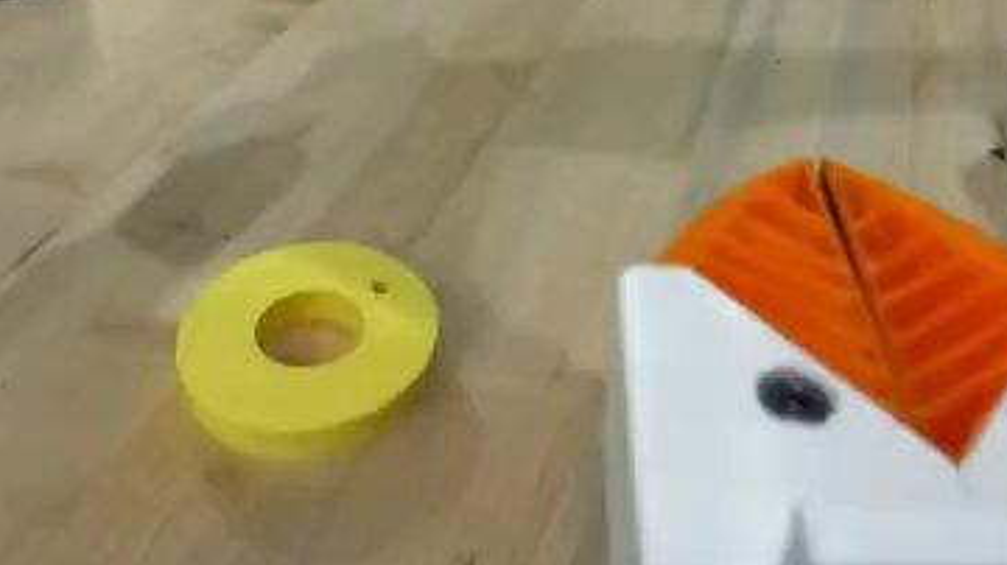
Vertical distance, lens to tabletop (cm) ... 28.2
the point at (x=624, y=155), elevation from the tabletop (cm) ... 0.0
